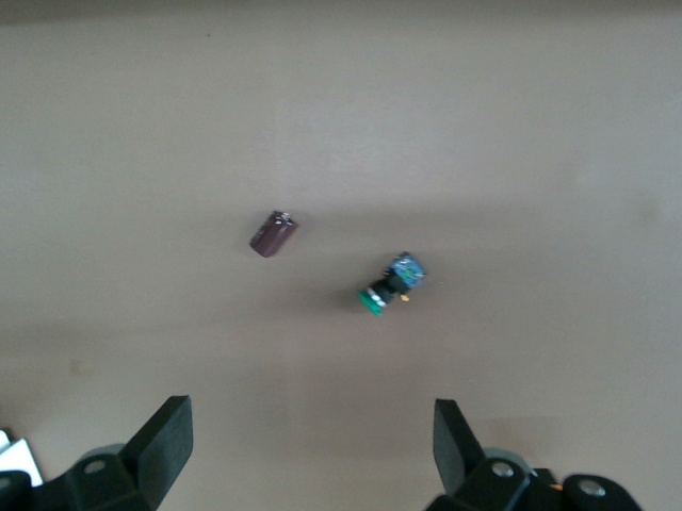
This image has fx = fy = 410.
<question>What is the projected distance from the fingertips to the button along the approach direction (cm)? Digits only.</question>
<answer>32</answer>
<question>to reach the button do the jaws go right? Return a boolean.</question>
<answer>true</answer>
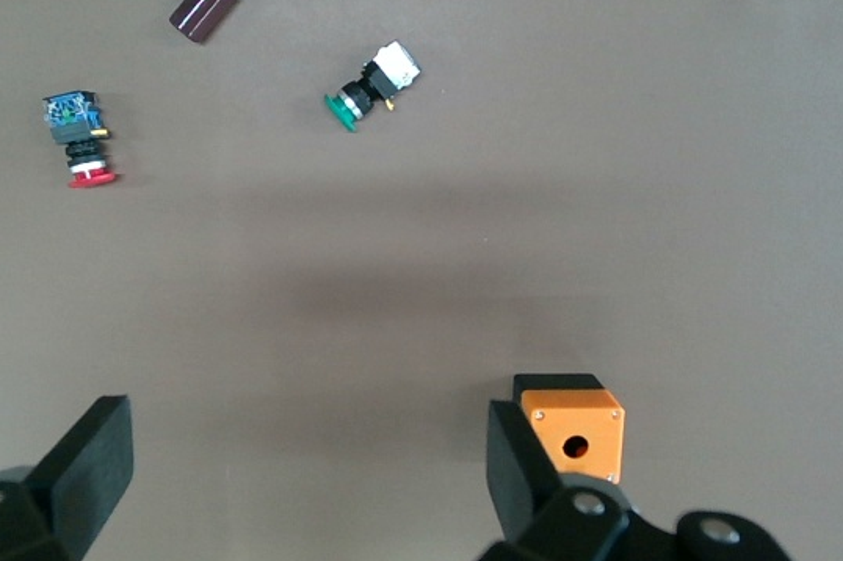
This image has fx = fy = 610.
<question>What is the projected distance from the fingertips to the green-capped button located at <372, 85> along the approach direction (cm)? Digits only.</question>
<answer>34</answer>
<question>to reach the small dark block do the jaws go right? Return a boolean.</question>
<answer>false</answer>
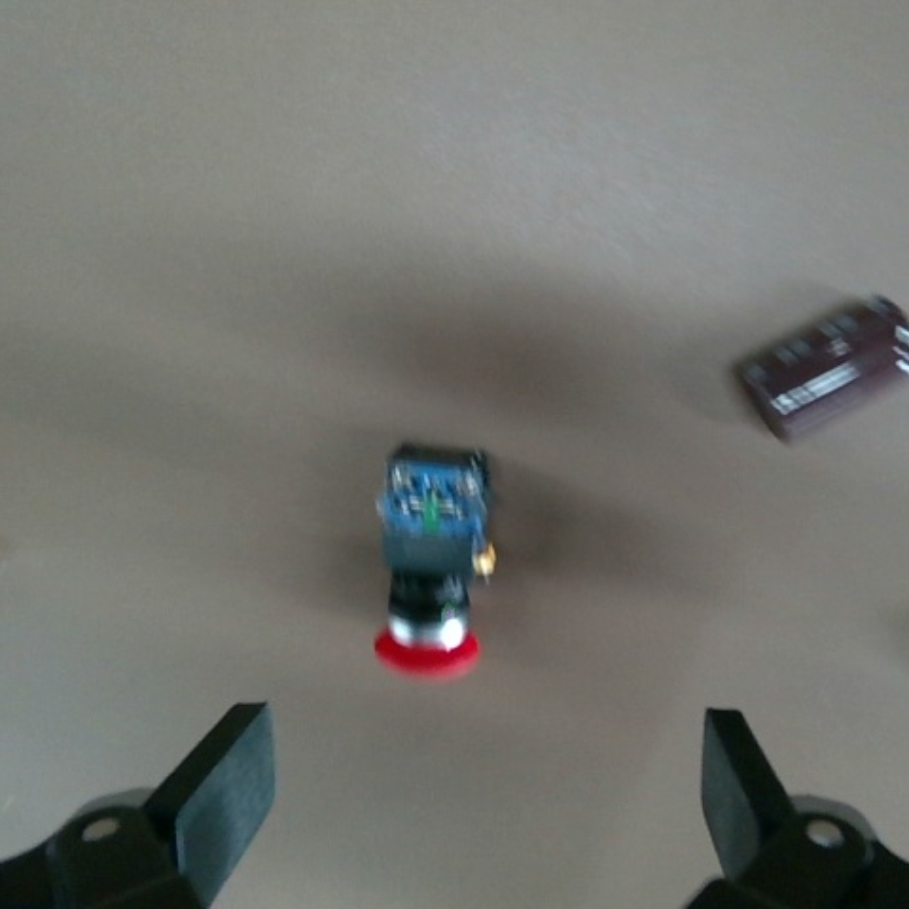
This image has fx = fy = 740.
<question>What is the projected distance from the fingertips to the dark capacitor along the approach direction (cm)? Digits only.</question>
<answer>8</answer>
<question>to reach the dark capacitor do the jaws go right? Return a boolean.</question>
<answer>true</answer>
